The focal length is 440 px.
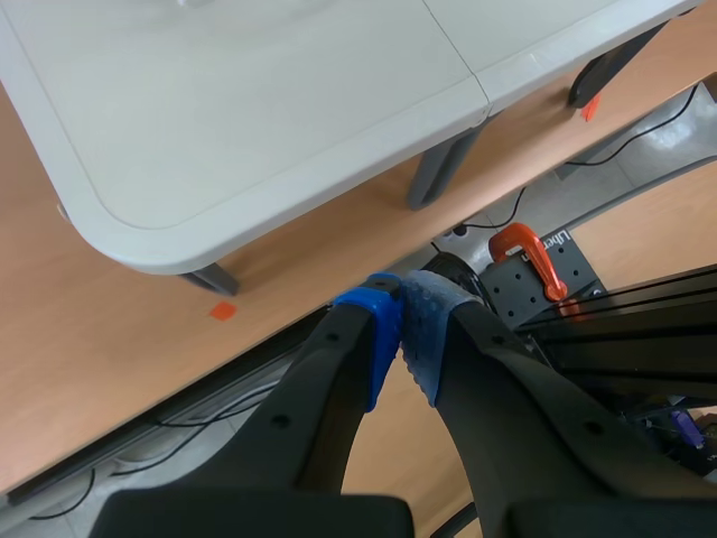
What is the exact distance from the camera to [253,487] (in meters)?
0.058

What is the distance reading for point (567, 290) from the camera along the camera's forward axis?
49.2cm

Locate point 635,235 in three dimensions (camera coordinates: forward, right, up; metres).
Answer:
(0.524, 0.328, 0.050)

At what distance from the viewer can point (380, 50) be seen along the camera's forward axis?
0.986 feet

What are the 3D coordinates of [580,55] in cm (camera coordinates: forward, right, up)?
(31.3, 15.7, 16.0)

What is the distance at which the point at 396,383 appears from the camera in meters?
0.472

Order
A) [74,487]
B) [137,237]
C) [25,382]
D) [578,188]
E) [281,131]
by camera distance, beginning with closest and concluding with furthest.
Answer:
1. [137,237]
2. [281,131]
3. [25,382]
4. [74,487]
5. [578,188]

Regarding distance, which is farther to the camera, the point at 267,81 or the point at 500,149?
the point at 500,149

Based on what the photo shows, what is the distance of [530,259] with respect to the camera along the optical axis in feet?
1.613

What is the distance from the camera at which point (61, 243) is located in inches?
19.40

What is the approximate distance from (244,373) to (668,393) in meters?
0.470

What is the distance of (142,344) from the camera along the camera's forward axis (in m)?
0.479

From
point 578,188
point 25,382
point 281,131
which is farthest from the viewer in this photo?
point 578,188

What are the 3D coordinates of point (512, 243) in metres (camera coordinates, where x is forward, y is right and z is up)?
(0.517, 0.176, 0.040)

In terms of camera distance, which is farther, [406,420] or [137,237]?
[406,420]

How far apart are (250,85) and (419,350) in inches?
9.47

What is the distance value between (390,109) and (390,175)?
0.235 metres

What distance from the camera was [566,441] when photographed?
64 mm

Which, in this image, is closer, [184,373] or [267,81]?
[267,81]

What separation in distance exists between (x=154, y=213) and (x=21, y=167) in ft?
1.206

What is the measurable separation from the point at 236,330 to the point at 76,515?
3.406 ft

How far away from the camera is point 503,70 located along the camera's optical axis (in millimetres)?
305

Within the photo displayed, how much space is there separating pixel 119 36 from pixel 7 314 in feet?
1.167
